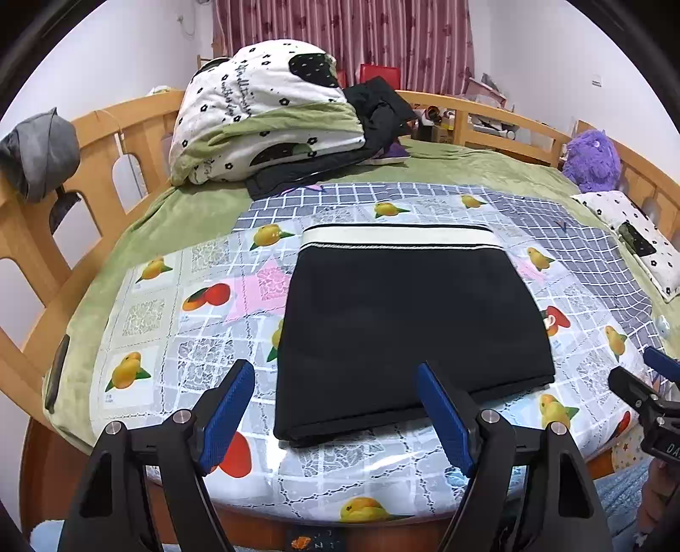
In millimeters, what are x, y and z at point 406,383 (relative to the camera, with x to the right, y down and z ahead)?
(62, 79, 217)

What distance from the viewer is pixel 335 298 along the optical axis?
29.7 cm

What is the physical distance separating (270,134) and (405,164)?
1.498 ft

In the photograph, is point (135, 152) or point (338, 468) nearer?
point (338, 468)

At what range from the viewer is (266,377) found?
271 mm

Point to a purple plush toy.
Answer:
[593, 159]

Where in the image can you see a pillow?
(638, 238)

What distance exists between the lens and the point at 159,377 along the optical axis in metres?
0.262

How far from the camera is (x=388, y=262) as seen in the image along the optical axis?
324 mm

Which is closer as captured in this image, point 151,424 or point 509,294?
point 151,424

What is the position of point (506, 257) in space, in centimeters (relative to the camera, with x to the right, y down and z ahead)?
(25.6, -5.5, 32.8)

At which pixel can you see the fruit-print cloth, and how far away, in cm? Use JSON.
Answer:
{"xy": [179, 306], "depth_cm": 35.5}

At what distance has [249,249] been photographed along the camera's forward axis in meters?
0.453

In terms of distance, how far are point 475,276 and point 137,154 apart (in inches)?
36.28

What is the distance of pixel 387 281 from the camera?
1.005ft

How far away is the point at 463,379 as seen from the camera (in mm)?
217

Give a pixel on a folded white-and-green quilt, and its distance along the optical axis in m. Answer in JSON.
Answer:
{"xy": [264, 115], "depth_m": 0.562}

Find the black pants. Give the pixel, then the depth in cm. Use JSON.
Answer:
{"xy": [408, 327], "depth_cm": 26.3}

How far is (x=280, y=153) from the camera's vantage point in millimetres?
631

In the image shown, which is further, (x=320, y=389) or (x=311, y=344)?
(x=311, y=344)

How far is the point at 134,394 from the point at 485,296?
457mm

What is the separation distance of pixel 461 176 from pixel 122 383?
0.987 m
